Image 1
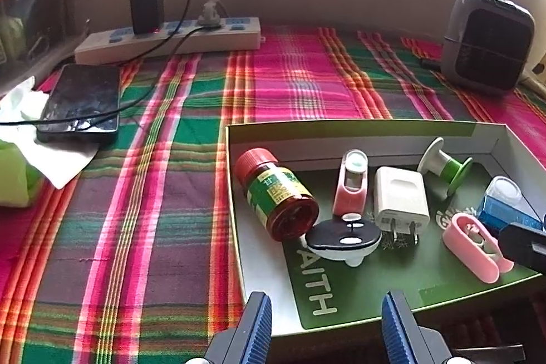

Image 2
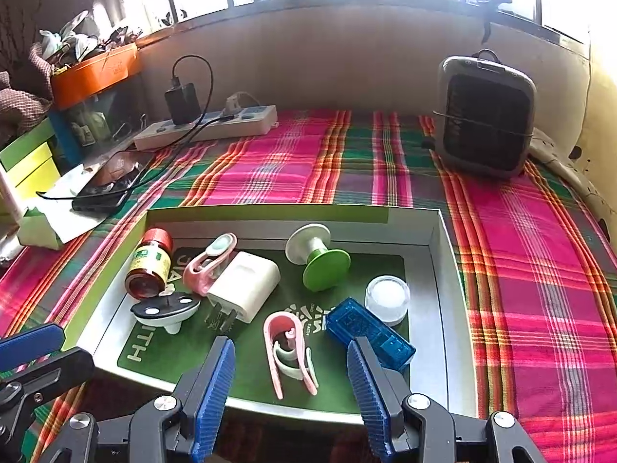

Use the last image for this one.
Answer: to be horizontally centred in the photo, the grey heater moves left.
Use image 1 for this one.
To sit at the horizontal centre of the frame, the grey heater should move left.
